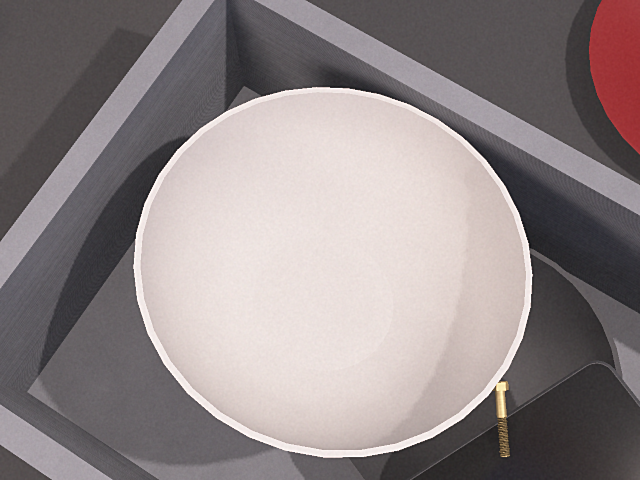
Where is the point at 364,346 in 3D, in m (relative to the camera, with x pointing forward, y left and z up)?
(0.445, -0.023, -0.056)

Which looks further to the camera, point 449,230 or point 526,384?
point 526,384

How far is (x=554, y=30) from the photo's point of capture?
0.566 meters

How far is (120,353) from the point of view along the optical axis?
502 millimetres

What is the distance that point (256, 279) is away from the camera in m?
0.455

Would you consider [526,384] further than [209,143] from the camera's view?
Yes

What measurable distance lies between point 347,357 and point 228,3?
0.654ft

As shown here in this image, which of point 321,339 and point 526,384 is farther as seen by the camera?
point 526,384

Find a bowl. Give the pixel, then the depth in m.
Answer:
(333,272), 0.461 m

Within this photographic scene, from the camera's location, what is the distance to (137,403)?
494 mm

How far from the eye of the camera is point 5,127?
0.544 m

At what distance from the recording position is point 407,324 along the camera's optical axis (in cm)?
45.0

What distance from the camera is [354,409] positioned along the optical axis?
0.419m

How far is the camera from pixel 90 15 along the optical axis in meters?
0.567

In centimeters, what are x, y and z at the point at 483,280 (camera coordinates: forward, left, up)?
(43.1, -8.3, -2.1)

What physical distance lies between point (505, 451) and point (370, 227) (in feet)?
0.457

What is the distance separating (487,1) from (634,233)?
0.725 ft

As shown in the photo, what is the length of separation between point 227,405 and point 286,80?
0.207 m
